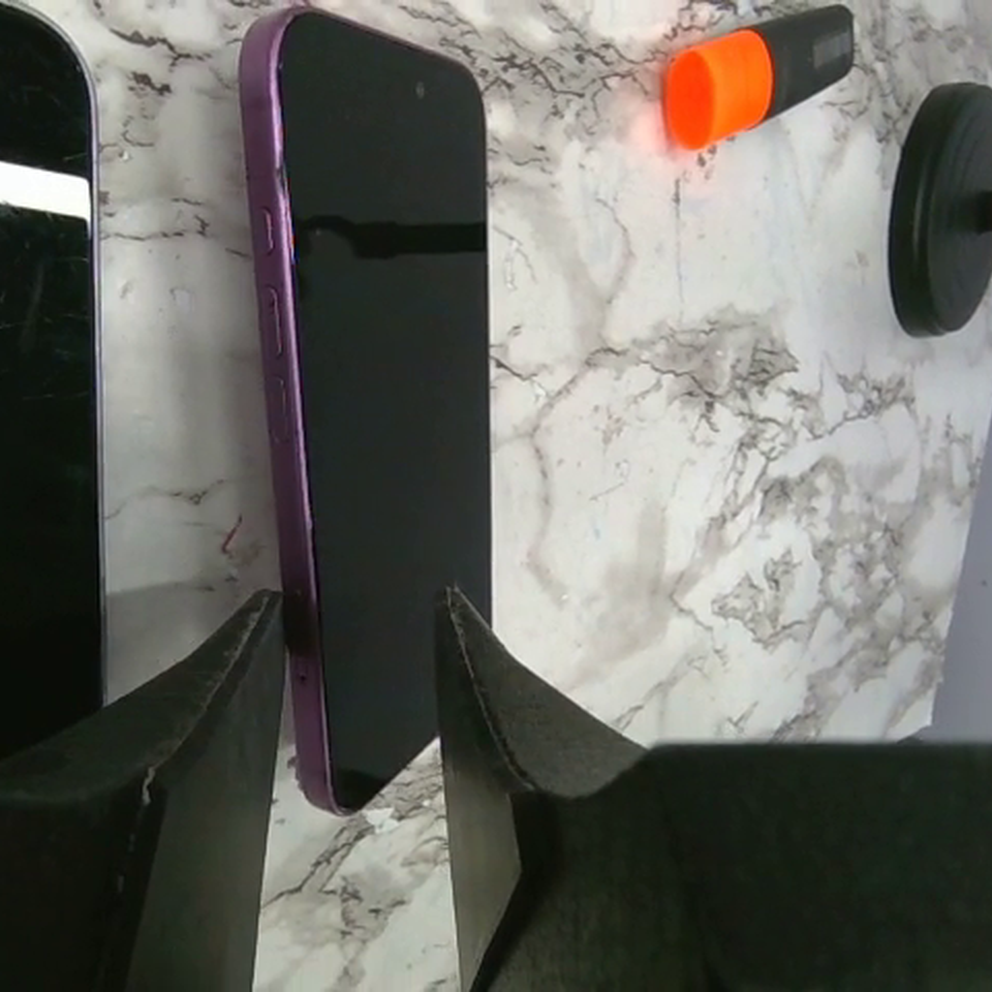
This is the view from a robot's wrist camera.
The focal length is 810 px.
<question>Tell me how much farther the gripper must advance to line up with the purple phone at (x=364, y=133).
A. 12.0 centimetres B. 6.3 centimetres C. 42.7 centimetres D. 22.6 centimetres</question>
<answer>B</answer>
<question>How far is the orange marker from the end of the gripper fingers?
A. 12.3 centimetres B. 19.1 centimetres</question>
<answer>B</answer>
